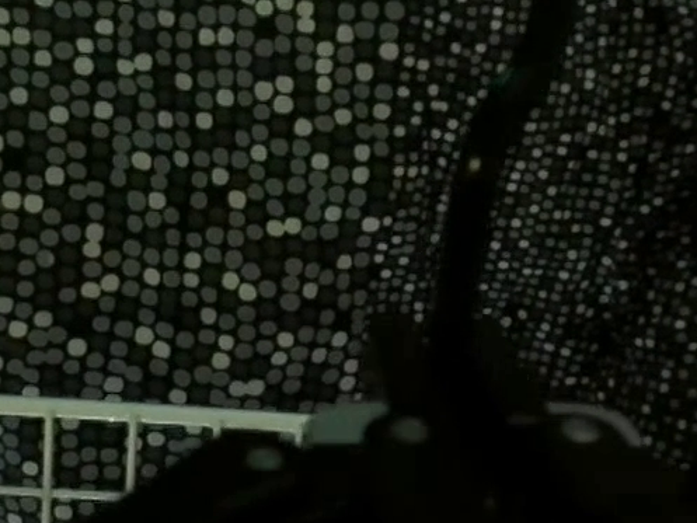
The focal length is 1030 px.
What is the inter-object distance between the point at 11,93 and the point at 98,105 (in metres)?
0.038

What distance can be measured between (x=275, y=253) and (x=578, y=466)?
14.08 inches

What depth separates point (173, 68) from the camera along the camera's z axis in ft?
1.525

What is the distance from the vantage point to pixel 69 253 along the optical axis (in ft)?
1.499

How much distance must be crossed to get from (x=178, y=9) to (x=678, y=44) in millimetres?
228

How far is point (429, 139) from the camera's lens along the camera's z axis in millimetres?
485

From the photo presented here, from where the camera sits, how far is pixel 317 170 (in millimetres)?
471

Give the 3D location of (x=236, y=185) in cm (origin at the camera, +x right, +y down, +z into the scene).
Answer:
(-5.3, -3.5, 47.5)

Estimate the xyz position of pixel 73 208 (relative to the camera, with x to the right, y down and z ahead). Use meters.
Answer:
(-0.125, -0.024, 0.455)

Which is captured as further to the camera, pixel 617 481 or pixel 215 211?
pixel 215 211

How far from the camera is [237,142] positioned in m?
0.472

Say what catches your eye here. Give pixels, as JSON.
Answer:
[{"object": "hanger", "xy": [509, 93]}]

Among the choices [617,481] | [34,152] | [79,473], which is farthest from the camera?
[79,473]

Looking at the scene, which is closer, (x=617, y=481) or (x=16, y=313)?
(x=617, y=481)

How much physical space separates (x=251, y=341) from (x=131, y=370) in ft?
0.192

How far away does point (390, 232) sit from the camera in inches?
19.27

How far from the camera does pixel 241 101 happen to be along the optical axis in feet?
1.536

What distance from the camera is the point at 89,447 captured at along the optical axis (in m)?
0.482
